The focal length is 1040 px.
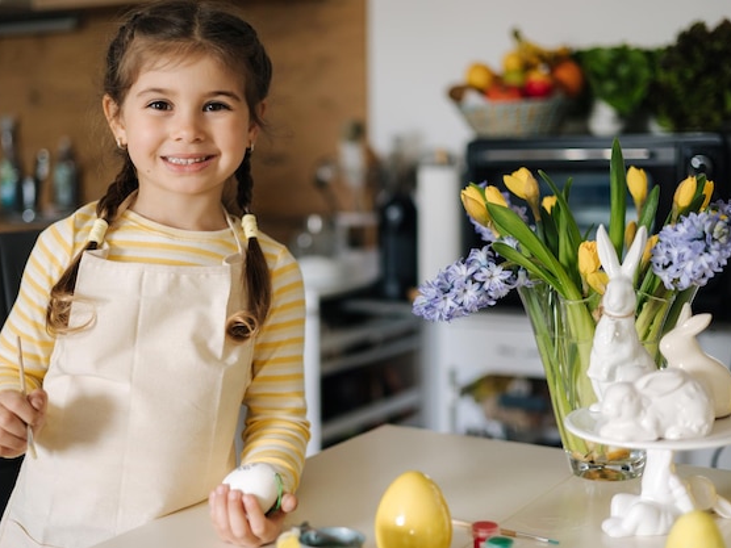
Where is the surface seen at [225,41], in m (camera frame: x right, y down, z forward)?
(-0.16, -0.27, 1.20)

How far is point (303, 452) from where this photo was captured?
1203 millimetres

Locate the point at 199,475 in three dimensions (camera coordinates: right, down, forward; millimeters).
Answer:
(-183, 221, 1146)

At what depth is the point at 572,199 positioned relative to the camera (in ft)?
8.25

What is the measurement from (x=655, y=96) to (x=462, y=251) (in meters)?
0.60

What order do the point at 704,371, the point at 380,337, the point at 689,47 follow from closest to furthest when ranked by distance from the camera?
the point at 704,371 → the point at 689,47 → the point at 380,337

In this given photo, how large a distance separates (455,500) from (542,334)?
215mm

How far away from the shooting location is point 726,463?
2.32 metres

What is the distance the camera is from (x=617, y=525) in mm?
1002

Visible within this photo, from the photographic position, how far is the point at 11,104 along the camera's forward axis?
158 inches

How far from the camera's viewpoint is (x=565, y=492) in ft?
3.76

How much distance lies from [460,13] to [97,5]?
1.23m

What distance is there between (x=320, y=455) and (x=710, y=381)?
0.52m

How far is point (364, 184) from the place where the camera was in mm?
3143

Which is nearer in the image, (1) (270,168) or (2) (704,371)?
(2) (704,371)

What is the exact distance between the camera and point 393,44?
3.11m

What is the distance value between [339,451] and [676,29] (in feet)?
5.98

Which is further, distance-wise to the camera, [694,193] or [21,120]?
[21,120]

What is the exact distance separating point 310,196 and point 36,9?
45.4 inches

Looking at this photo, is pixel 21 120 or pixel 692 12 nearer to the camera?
pixel 692 12

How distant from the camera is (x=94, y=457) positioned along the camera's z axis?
1.13m

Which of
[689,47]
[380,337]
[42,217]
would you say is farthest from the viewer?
[42,217]

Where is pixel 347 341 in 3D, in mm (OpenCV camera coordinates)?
(-47, 176, 2734)
